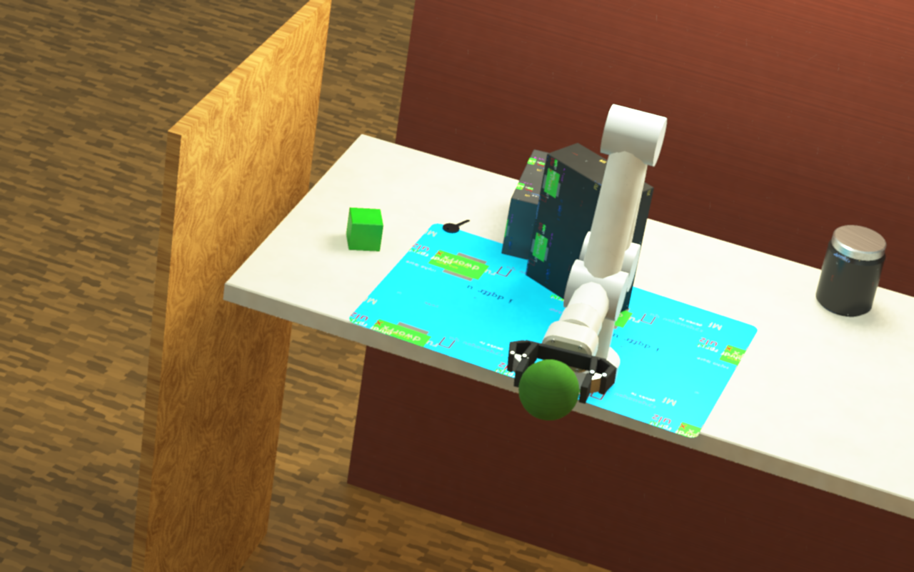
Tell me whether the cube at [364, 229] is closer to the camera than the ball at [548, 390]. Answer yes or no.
no
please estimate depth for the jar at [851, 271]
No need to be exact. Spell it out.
three hundred twenty-seven centimetres
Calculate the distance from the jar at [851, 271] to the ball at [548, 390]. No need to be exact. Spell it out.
seventy-three centimetres
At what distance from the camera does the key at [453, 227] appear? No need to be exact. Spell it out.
three hundred thirty-seven centimetres
